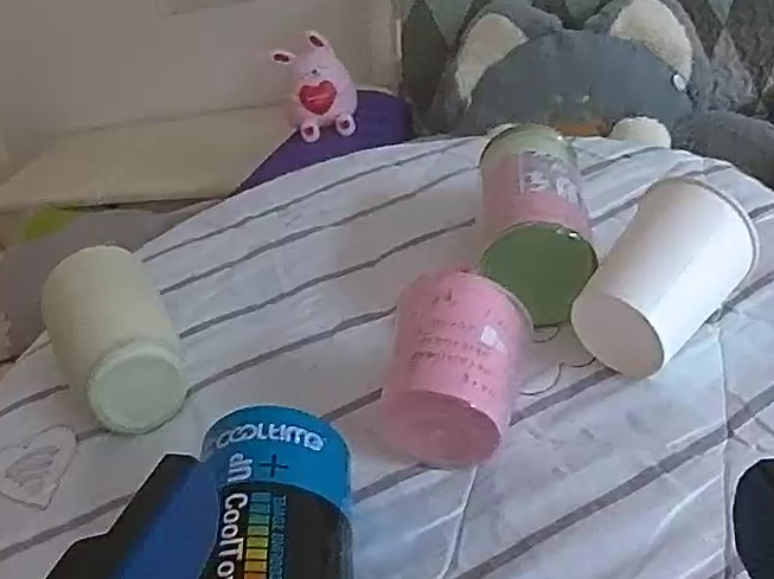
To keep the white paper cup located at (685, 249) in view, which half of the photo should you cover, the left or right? left
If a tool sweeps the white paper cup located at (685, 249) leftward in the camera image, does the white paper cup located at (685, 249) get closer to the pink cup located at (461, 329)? yes
